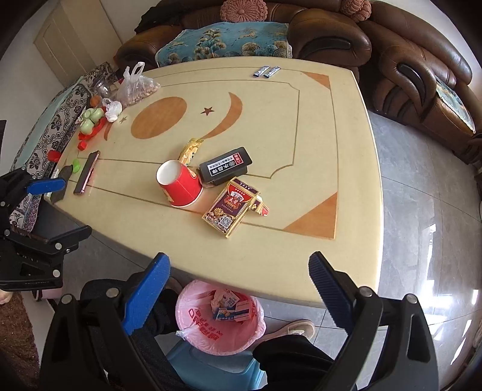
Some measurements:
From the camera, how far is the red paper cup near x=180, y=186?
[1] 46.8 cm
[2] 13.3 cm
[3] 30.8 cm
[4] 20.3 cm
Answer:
3
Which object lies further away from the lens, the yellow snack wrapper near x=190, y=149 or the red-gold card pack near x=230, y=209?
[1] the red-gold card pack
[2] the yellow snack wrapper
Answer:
2
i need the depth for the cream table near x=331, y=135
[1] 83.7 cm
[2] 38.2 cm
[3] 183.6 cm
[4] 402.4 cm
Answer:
2
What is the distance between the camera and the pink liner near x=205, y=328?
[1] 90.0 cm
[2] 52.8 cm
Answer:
2
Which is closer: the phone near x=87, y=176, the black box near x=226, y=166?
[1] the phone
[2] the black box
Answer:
2
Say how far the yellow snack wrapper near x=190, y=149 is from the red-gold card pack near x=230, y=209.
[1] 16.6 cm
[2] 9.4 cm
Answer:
1
